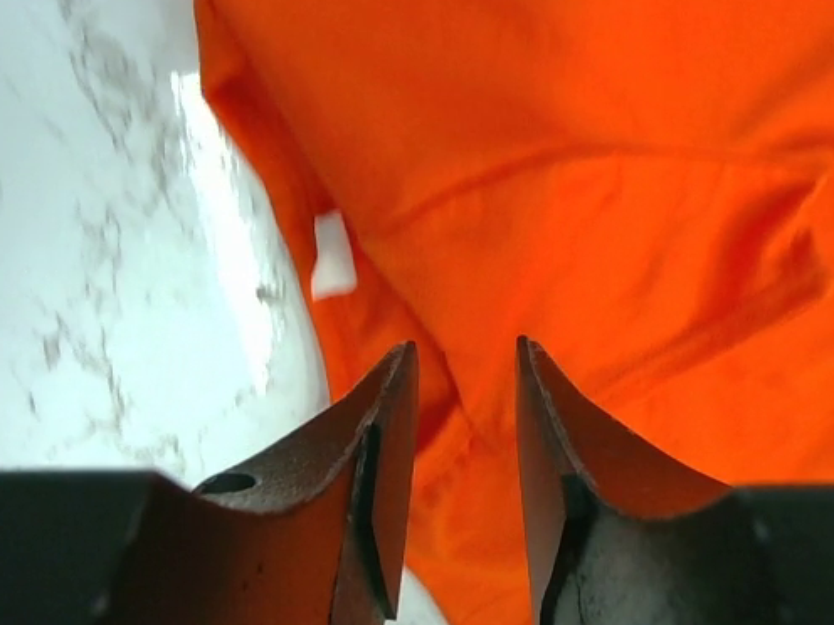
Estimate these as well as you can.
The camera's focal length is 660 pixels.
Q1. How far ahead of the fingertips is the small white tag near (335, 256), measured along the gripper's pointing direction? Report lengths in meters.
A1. about 0.066 meters

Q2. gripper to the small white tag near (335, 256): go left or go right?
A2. left

